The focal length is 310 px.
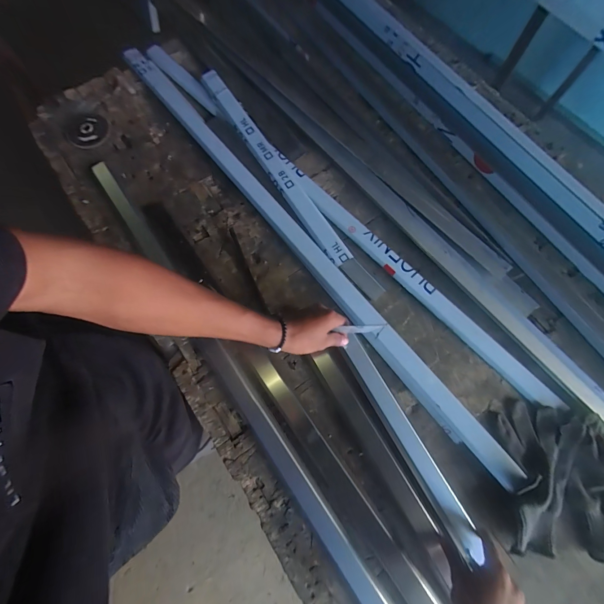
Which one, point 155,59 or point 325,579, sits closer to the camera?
point 325,579

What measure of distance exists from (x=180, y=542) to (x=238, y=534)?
0.223 metres

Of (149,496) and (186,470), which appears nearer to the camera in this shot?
(149,496)

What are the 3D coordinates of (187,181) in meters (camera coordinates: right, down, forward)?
(-0.249, -0.264, 0.668)

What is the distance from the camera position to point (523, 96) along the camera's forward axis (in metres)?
1.465

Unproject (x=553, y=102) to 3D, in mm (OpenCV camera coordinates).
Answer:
(1234, -981, 1501)

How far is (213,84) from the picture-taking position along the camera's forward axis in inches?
27.35

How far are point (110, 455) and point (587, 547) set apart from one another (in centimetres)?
67.9

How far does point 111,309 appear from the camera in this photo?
1.009 ft

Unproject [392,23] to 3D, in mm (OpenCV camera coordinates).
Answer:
(205, -632, 693)

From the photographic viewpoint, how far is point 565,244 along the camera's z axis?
58.1 cm

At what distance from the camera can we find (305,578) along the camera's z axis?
465 millimetres

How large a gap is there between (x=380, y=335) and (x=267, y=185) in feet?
1.275

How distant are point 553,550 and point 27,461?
0.676 metres

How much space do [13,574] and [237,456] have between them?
34.8cm

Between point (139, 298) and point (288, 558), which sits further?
point (288, 558)

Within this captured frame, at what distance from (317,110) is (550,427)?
787 millimetres

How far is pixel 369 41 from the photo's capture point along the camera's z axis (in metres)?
0.725

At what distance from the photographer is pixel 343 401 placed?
534 mm

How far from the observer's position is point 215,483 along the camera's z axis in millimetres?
1230

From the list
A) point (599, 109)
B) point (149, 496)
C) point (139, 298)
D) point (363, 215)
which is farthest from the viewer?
point (599, 109)

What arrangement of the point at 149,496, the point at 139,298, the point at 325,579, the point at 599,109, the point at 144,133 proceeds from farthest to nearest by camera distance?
the point at 599,109 > the point at 144,133 > the point at 325,579 > the point at 149,496 > the point at 139,298

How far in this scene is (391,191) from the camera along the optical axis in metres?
0.618
